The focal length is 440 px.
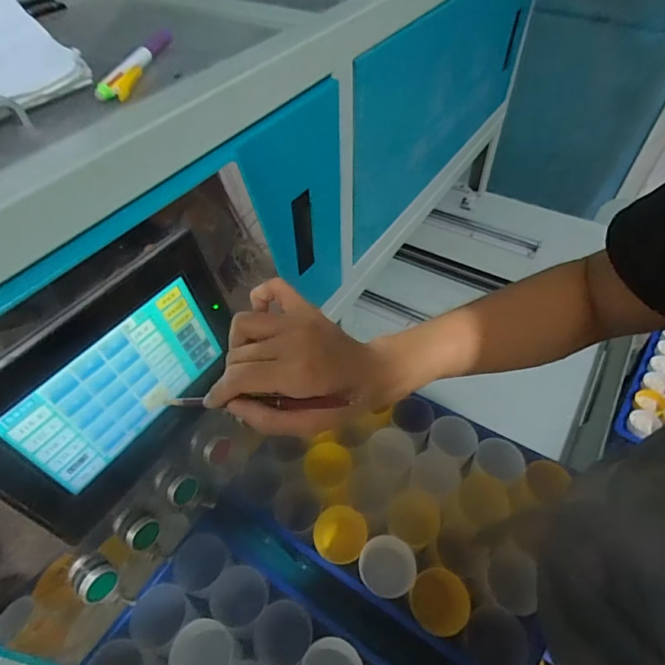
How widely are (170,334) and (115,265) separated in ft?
0.22

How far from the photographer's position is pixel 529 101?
3.937 ft

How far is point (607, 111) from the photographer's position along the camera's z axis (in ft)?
3.93

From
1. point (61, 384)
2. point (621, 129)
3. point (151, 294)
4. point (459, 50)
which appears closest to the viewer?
point (61, 384)

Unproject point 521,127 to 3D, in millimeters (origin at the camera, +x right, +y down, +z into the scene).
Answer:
(543, -589, 1255)

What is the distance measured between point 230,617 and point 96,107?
579 millimetres

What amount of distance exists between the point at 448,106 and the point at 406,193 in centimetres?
16.0

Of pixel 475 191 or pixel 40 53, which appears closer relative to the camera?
pixel 40 53

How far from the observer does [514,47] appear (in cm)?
90.5

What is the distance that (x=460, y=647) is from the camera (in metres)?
0.45

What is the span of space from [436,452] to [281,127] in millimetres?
425

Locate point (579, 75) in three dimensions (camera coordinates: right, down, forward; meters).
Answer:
(0.642, -0.670, 1.138)

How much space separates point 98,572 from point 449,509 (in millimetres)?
380

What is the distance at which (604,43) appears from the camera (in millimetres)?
1079

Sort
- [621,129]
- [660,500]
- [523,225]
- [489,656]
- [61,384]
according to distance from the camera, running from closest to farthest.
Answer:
1. [660,500]
2. [61,384]
3. [489,656]
4. [523,225]
5. [621,129]

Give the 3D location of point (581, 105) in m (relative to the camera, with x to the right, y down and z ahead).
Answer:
(0.681, -0.623, 1.197)

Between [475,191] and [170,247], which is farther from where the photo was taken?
[475,191]

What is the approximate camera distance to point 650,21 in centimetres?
103.4

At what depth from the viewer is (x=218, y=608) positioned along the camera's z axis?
0.54 m

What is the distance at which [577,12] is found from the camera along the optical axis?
42.21 inches

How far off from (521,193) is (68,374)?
1435mm

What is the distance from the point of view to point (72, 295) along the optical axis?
287 millimetres

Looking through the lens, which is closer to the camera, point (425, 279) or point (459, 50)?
point (459, 50)
